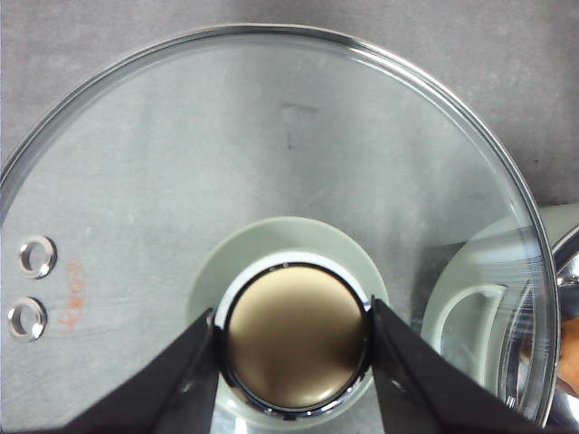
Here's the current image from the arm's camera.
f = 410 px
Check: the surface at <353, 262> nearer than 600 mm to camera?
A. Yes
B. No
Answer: A
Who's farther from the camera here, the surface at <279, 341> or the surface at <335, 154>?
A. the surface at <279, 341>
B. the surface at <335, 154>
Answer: B
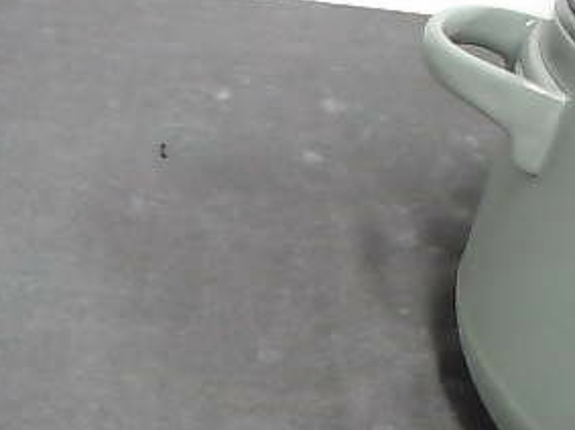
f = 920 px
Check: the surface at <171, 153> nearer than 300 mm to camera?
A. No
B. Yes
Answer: A
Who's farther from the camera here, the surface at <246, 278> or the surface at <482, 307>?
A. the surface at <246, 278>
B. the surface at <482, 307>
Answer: A
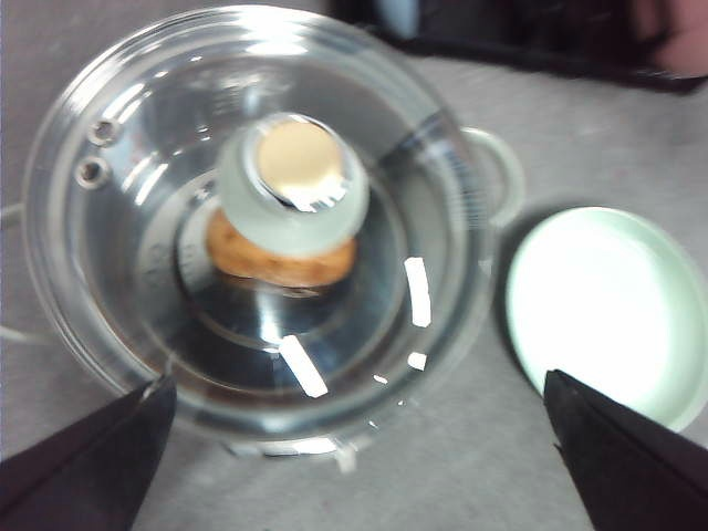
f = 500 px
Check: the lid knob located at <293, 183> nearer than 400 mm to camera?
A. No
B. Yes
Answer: B
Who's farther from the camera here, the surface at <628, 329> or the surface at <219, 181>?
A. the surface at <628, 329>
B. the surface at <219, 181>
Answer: A
